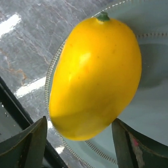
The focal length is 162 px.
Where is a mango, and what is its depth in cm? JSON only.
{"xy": [95, 74], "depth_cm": 10.3}
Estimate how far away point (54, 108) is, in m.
0.14
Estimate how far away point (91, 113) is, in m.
0.12
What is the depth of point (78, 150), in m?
0.22
